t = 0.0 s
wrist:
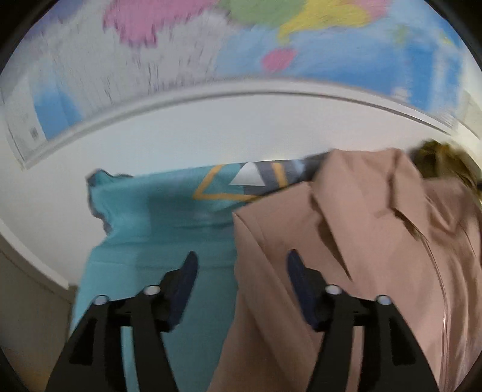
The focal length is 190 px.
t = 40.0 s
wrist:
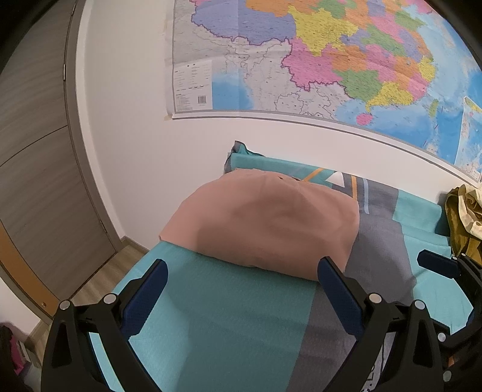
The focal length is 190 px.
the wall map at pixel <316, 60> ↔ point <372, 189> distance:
12.0 inches
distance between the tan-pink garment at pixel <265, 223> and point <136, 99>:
25.1 inches
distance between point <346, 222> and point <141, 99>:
27.1 inches
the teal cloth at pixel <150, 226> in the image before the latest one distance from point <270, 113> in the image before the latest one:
8.3 inches
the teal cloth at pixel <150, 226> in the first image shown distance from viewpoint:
9.2 inches
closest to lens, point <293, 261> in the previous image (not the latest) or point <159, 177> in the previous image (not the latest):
point <293, 261> in the previous image (not the latest)
